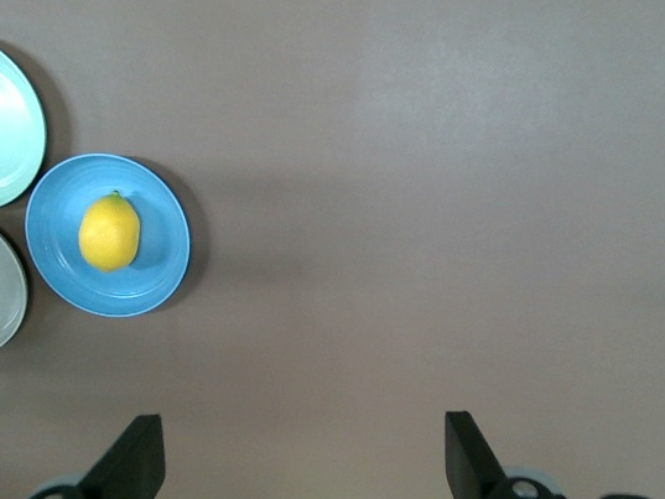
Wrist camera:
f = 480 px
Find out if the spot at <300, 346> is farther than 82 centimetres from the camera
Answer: no
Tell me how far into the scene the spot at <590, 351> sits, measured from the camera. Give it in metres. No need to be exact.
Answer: 0.59 metres
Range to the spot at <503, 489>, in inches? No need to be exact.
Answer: 4 inches
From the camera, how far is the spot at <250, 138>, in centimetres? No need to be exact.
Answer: 55 centimetres
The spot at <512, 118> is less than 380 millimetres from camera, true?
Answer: no
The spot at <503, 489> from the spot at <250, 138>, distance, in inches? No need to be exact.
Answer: 20 inches
